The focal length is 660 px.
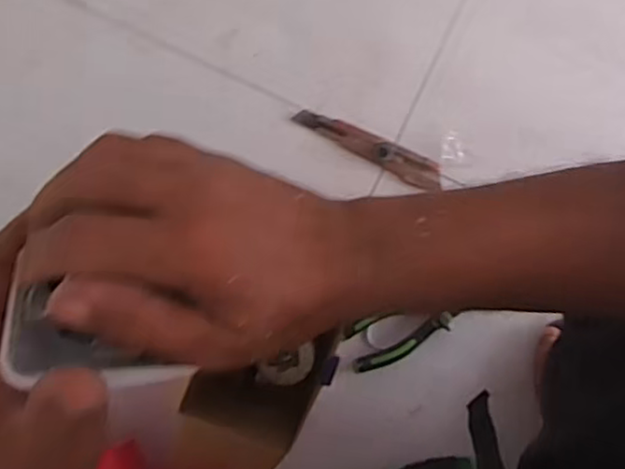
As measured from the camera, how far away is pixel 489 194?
0.285 metres

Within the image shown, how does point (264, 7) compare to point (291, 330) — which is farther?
point (264, 7)

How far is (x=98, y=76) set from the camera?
0.709 meters

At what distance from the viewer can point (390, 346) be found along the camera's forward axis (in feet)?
2.281

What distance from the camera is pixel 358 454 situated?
70.6cm

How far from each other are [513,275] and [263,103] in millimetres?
476

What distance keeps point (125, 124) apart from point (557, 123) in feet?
1.543

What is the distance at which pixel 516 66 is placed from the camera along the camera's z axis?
0.708m

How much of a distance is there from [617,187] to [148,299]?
0.193 m

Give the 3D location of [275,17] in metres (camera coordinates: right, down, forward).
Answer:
(-0.041, -0.245, 0.720)

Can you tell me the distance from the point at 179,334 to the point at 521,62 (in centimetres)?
58.2

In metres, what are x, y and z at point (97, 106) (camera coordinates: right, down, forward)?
(-0.226, -0.139, 0.710)

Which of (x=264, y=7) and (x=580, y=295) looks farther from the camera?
(x=264, y=7)

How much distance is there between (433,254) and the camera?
288 millimetres

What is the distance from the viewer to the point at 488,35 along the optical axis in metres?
0.709

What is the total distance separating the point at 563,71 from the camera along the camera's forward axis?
0.706m

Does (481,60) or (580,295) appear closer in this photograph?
(580,295)

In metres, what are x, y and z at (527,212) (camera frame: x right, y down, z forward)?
(0.095, -0.010, 0.281)

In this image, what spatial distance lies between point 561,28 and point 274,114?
1.119 feet

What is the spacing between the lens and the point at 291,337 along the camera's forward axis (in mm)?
276

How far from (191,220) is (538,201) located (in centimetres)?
14.6
